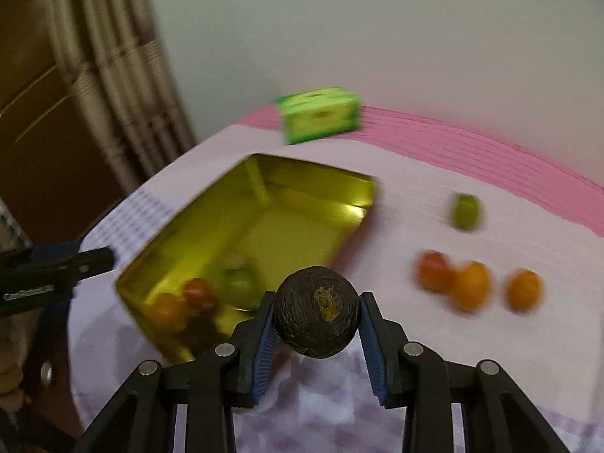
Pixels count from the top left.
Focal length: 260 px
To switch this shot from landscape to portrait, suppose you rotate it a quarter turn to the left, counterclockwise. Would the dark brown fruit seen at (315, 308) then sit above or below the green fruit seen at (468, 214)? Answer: below
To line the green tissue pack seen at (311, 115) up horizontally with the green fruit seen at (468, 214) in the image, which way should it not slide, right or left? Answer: left
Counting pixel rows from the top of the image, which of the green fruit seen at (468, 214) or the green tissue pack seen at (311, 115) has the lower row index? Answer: the green tissue pack
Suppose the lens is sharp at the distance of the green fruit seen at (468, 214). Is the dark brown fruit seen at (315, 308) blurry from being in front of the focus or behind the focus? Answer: in front of the focus
